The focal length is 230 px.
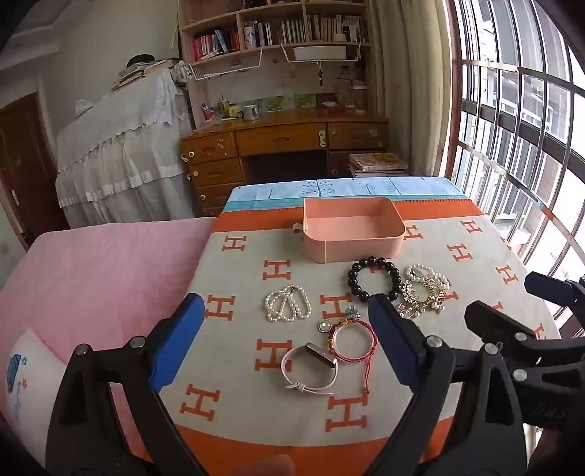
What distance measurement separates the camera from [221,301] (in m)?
0.324

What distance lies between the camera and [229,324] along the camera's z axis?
0.290 meters

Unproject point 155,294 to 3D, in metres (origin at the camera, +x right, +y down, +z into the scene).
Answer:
(-0.344, 0.169, 0.500)

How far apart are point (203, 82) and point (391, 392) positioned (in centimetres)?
182.0

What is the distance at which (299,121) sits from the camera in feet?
3.521

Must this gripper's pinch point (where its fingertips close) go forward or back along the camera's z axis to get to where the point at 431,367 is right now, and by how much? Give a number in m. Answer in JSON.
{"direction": "back", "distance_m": 0.077}

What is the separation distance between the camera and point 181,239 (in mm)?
673

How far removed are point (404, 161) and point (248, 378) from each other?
1.118 meters

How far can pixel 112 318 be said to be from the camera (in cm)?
42.9

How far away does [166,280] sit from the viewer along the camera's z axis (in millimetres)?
536

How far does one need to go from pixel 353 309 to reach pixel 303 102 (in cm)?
157.5

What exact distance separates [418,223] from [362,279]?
0.665ft

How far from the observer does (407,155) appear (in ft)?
3.109

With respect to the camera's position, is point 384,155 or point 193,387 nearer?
point 193,387

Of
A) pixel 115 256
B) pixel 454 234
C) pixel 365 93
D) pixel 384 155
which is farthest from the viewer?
pixel 365 93

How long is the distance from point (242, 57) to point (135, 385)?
1.688 metres

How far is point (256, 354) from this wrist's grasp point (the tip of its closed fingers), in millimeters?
177

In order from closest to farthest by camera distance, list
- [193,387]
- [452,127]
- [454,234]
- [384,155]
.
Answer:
[193,387] < [454,234] < [452,127] < [384,155]

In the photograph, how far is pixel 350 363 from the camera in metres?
0.227

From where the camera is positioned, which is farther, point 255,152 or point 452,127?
point 255,152

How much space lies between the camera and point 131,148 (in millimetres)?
1088

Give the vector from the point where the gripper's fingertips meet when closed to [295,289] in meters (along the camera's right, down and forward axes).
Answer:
(0.014, 0.055, 0.201)

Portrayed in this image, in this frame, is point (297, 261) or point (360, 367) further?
point (297, 261)

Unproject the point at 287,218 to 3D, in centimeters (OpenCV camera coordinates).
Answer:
(0.2, -2.4, 48.0)

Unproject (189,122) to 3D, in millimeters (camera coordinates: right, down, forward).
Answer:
(-667, -737, 1319)

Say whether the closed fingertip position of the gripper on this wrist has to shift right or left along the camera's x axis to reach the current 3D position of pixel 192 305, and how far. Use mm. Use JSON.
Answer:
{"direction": "left", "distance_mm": 45}

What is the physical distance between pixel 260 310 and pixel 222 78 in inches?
65.85
